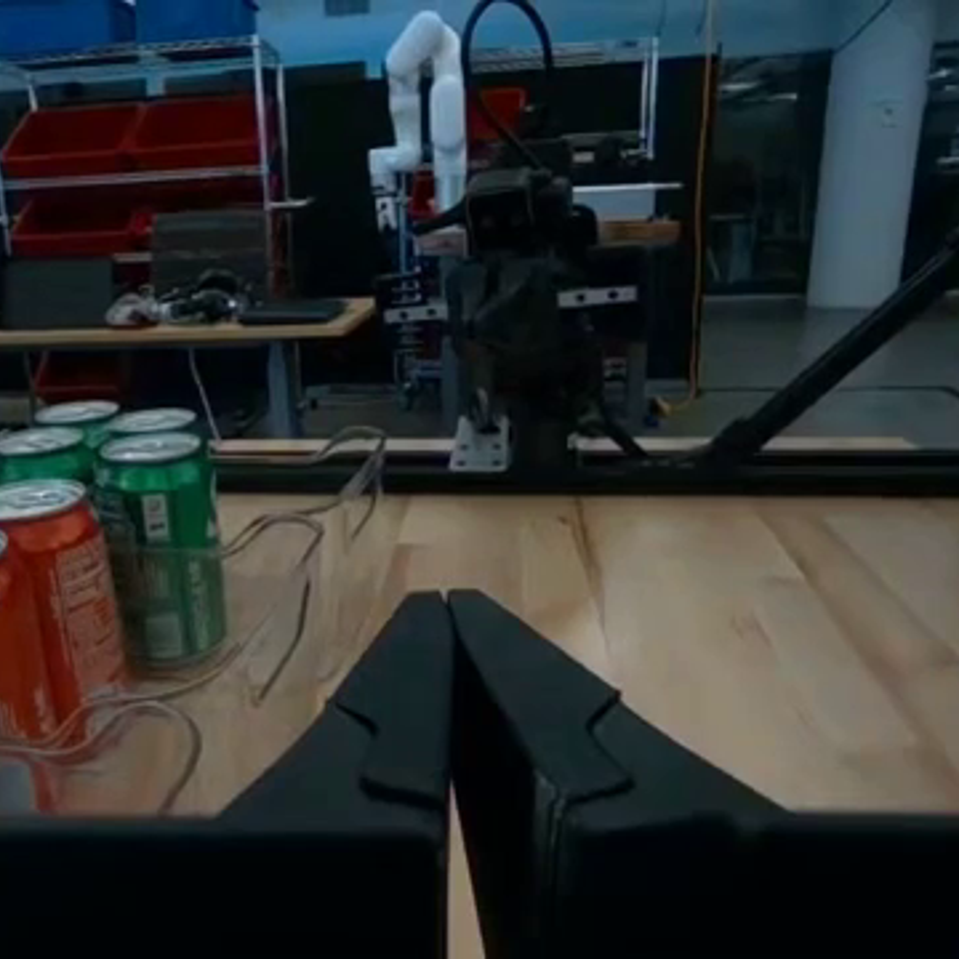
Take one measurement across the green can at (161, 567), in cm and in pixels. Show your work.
Real size ≈ 12.9 cm
Opposite edges: (149, 434), (171, 665)
Apparent size = √((171 − 149)² + (665 − 434)²) = 232 px
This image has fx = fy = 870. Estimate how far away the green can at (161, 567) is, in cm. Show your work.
Distance = focal length × real size / apparent size = 870 × 12.9 / 232 = 48.4 cm
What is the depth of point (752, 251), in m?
4.63
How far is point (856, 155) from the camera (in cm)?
443.7
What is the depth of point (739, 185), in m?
4.54
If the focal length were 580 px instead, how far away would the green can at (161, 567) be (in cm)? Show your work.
Distance = focal length × real size / apparent size = 580 × 12.9 / 232 = 32.2 cm
